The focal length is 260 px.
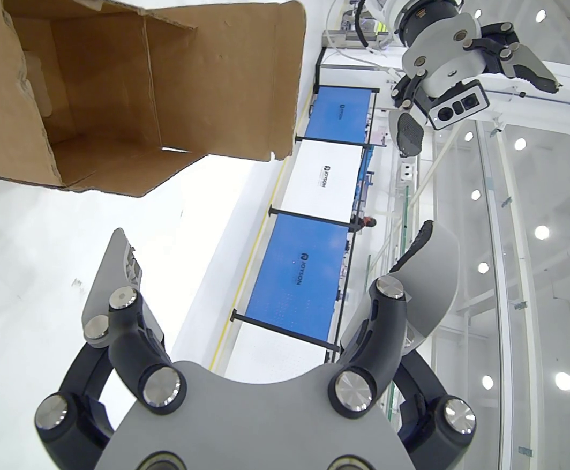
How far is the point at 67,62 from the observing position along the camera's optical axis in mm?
153

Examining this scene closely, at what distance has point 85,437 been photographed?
6.1cm

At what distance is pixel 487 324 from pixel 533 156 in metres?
2.437

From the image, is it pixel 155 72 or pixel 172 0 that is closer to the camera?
pixel 155 72

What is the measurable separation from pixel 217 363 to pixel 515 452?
3.352m

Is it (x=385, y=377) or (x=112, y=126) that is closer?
(x=385, y=377)

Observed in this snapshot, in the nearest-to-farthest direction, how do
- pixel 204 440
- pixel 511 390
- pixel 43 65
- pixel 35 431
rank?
pixel 204 440 < pixel 43 65 < pixel 35 431 < pixel 511 390

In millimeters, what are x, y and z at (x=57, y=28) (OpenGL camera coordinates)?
(-152, 138, -141)

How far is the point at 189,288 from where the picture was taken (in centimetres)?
40.7

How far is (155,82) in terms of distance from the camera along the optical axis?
0.527 ft

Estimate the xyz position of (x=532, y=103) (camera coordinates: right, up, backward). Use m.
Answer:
(3.061, 1.590, -2.966)

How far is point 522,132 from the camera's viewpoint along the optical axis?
3.715m

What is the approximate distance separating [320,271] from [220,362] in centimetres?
130.4

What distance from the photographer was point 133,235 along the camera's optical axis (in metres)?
0.266

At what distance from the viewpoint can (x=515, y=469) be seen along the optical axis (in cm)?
261.8

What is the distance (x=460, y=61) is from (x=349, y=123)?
3.743 metres

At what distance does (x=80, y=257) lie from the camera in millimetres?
212

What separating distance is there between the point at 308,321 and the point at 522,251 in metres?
2.996

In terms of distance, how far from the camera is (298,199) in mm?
3188

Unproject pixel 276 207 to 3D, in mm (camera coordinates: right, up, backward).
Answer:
(-152, 318, -3099)

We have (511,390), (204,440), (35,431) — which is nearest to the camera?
(204,440)

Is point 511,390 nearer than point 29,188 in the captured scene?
No

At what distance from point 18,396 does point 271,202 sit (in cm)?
275.0
